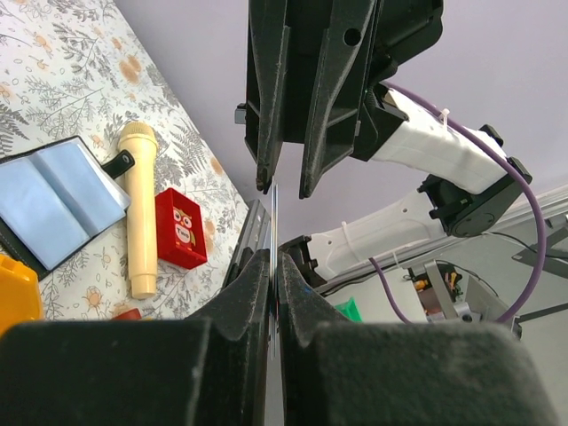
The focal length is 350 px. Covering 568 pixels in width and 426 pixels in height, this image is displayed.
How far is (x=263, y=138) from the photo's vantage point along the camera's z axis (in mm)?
153

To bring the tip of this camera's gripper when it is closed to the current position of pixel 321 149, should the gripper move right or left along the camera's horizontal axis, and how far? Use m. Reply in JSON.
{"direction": "right", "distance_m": 0.024}

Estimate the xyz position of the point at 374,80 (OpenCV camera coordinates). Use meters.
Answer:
(0.079, -0.110, 0.280)

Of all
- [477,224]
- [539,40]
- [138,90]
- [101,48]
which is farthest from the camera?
[539,40]

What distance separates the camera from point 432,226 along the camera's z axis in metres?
0.474

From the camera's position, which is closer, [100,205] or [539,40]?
[100,205]

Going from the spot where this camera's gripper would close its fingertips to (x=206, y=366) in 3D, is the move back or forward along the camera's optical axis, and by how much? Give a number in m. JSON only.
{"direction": "back", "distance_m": 0.109}

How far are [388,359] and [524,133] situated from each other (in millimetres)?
864

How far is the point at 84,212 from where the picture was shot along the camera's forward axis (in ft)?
1.156

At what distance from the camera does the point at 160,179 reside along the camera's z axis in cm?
52.5

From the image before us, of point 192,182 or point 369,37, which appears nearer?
point 369,37

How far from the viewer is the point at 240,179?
0.833 meters

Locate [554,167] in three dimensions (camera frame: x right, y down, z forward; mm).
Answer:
(602, -106, 747)

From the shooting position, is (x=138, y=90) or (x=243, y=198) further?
(x=243, y=198)

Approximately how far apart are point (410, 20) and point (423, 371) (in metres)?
0.278

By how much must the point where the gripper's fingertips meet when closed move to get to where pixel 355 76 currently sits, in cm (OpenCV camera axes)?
(4.5, -9.5, 4.1)

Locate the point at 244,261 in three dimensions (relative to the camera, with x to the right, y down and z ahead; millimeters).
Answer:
(-62, 85, 654)

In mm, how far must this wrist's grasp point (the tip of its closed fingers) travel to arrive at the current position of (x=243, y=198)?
718

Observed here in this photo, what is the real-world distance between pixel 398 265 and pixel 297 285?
835mm

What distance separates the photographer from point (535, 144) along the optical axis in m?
0.722

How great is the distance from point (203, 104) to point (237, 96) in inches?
2.99

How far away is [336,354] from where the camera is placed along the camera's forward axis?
0.038m

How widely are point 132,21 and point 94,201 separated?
0.477 metres

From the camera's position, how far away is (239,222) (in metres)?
0.717

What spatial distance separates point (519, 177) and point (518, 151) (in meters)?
0.428

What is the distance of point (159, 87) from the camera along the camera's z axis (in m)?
0.643

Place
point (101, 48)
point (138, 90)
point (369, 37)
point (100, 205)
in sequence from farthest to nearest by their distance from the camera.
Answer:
point (138, 90) → point (101, 48) → point (100, 205) → point (369, 37)
